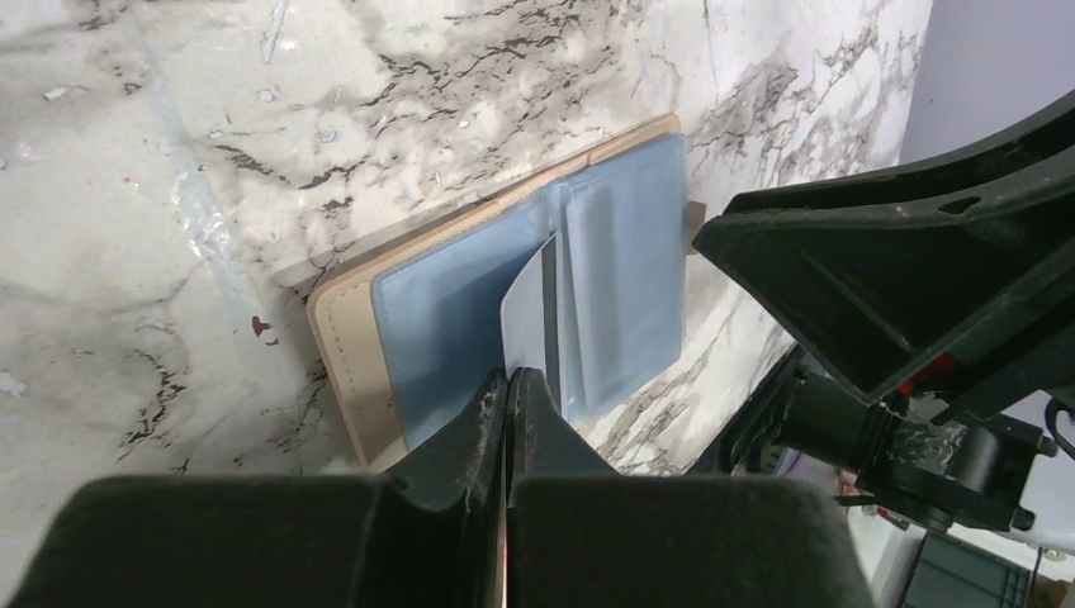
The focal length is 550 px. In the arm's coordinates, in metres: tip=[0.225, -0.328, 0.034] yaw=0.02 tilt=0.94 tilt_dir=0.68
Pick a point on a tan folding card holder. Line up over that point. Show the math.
Tan folding card holder: at (341, 300)
Going straight down, the gripper lands at: (476, 362)
Error right in the picture ≈ -0.038 m
Error up in the picture ≈ 0.028 m
Picture right, in the arm's axes = (cos(yaw), sin(yaw)) = (cos(0.02), sin(0.02)) = (1.000, 0.020)
Picture up, in the arm's axes = (-sin(yaw), cos(yaw)) = (-0.020, 1.000)
Move = error right × picture right + error up × picture up = -0.038 × (1.000, 0.020) + 0.028 × (-0.020, 1.000) = (-0.039, 0.027) m
Target = tip + move = (0.225, -0.328) + (-0.039, 0.027) = (0.186, -0.301) m
Length of the move = √((-0.039)² + 0.027²) = 0.047 m
Already lined up (within 0.02 m)? 0.047 ≥ 0.02, so no
